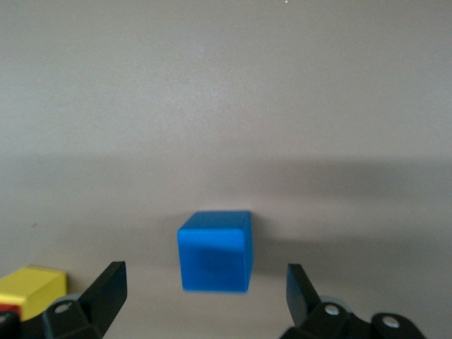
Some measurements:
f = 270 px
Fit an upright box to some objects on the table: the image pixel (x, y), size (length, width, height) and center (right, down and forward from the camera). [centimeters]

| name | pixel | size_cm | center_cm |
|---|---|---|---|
| blue cube | [215, 248] | [5.1, 5.0, 5.0] | [-0.4, 6.1, 22.1] |

